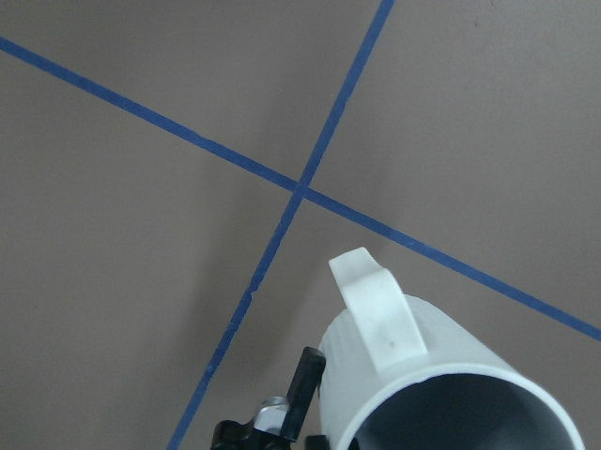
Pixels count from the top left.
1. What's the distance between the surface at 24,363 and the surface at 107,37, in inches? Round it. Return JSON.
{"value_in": 12}
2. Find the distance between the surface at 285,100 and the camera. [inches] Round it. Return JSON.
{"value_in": 15}
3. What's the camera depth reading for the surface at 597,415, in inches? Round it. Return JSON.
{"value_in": 16}
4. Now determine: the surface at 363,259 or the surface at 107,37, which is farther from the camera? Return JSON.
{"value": "surface at 107,37"}
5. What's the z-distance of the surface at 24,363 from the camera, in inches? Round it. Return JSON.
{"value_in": 16}
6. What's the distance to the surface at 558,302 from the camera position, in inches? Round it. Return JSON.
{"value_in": 16}
